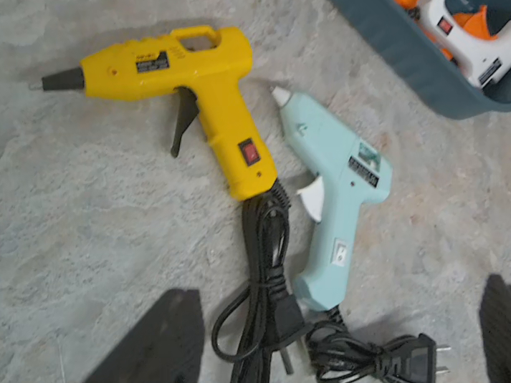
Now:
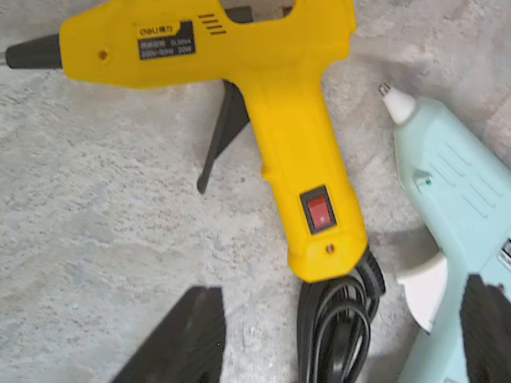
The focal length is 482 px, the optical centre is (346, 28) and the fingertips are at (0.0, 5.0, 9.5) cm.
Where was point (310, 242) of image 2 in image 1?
[247, 171]
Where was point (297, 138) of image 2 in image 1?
[231, 113]
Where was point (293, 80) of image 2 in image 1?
[224, 82]
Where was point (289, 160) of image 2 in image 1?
[228, 125]
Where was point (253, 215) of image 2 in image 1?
[203, 178]
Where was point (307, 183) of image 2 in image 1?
[240, 137]
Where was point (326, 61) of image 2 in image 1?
[239, 74]
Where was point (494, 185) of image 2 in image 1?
[339, 128]
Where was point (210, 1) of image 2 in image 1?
[173, 41]
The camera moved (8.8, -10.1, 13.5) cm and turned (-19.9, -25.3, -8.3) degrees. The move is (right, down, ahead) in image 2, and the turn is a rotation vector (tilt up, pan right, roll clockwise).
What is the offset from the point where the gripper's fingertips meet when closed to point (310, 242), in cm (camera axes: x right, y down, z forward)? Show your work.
Same point in image 1: (247, 171)
Lens distortion: small
Without the rotation = (247, 171) rotated by (19.9, 25.3, 8.3) degrees = (458, -2)
Shift in y = -2 − 242 = -244 px
Pixels from centre = -2 − 28 = -30 px
Depth = (focal length × move down − pixels from centre × move ahead) ÷ shift = (482 × (-10.1) − (-30) × 13.5) ÷ (-244) = (-4868.2 − (-405)) ÷ (-244) = -4463.2 ÷ (-244) = 18.3 cm
Right of the camera ≈ -1.3 cm
Down from the camera ≈ 7.6 cm
From the fingertips = (right, down, depth) − fingertips = (-1.3, 7.6, 18.3) − (0.0, 5.0, 9.5) = (-1.3, 2.6, 8.8) cm
Between the fingers? no
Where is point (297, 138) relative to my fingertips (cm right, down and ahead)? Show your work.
Same point in image 1: (231, 113)
Lens distortion: small
Without the rotation = (231, 113) rotated by (19.9, 25.3, 8.3) degrees = (450, -60)
Shift in y = -60 − 138 = -198 px
Pixels from centre = -60 − 28 = -88 px
Depth = (focal length × move down − pixels from centre × move ahead) ÷ shift = (482 × (-10.1) − (-88) × 13.5) ÷ (-198) = (-4868.2 − (-1188)) ÷ (-198) = -3680.2 ÷ (-198) = 18.6 cm
Right of the camera ≈ -1.9 cm
Down from the camera ≈ 4.0 cm
From the fingertips = (right, down, depth) − fingertips = (-1.9, 4.0, 18.6) − (0.0, 5.0, 9.5) = (-1.9, -1.0, 9.1) cm
Between the fingers? no
